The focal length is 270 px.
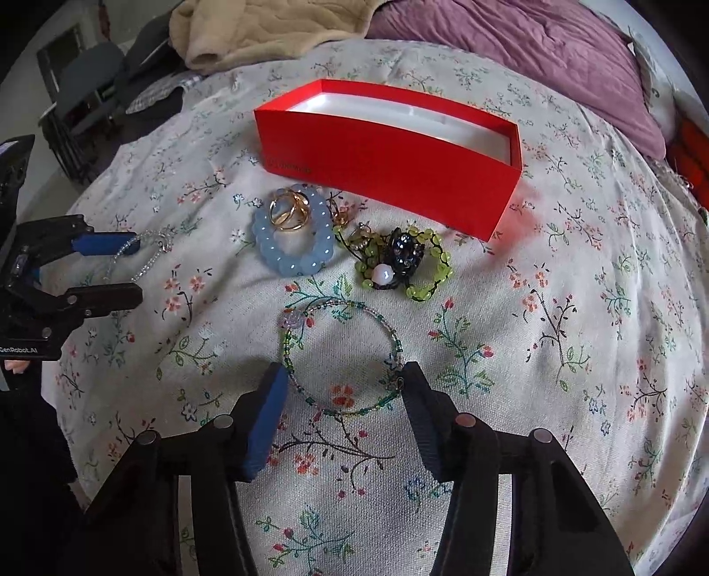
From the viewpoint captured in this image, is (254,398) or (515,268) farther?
(515,268)

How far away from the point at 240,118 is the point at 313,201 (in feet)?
0.667

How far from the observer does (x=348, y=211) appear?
6.83 inches

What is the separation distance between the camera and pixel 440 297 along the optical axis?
0.141 m

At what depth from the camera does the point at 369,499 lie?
0.091m

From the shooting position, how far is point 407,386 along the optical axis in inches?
4.09

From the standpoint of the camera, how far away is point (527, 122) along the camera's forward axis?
24.2 cm

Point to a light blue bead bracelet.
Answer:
(292, 261)

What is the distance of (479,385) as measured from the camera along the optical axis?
0.371 feet

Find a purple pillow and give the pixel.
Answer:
(531, 52)

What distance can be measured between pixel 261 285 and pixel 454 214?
4.84 inches

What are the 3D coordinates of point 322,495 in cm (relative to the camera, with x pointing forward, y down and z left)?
(9.3, 8.2, 1.0)

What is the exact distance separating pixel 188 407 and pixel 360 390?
0.272 feet

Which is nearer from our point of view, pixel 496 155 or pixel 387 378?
pixel 387 378

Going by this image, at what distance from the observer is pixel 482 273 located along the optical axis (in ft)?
0.469

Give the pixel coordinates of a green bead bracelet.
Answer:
(389, 332)

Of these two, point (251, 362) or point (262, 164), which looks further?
point (262, 164)

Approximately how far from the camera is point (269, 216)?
17.7 centimetres

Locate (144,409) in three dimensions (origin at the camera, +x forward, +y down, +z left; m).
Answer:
(0.104, 0.057, 0.105)

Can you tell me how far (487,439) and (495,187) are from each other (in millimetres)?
126

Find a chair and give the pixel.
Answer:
(84, 84)
